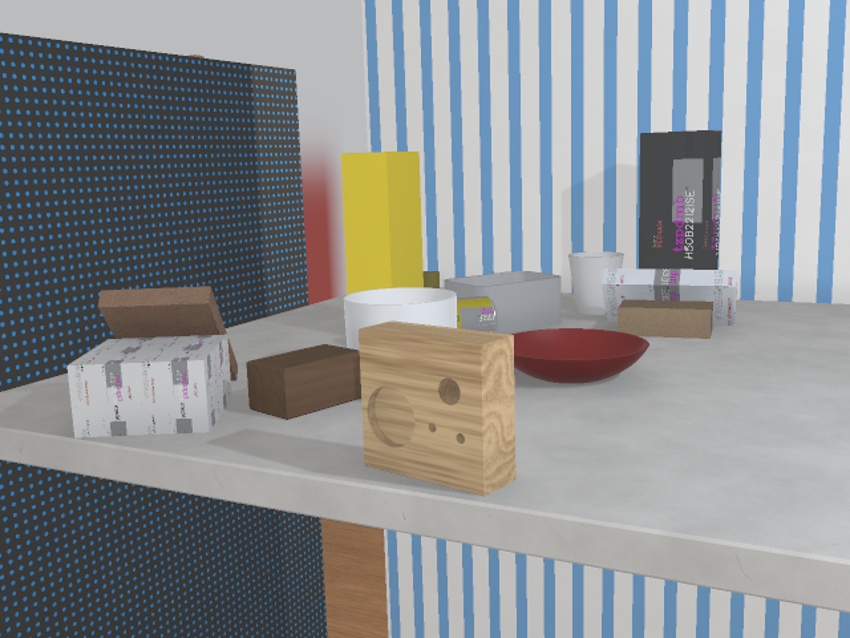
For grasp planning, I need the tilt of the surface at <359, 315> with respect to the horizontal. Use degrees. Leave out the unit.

88

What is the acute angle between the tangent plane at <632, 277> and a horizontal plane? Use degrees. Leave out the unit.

39

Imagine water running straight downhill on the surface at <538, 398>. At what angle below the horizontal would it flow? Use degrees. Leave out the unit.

0

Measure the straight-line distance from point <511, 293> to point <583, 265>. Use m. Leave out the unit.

0.143

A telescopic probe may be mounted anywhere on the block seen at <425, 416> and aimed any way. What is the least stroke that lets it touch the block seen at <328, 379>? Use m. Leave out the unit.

0.131

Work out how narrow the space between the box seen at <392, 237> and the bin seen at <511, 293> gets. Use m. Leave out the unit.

0.028

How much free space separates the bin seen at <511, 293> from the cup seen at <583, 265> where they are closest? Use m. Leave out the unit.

0.048

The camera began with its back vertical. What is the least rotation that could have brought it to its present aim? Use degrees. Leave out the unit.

10

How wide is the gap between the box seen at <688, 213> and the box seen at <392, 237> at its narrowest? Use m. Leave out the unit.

0.295

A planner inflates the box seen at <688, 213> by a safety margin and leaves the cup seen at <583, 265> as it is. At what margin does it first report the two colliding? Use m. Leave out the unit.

0.019

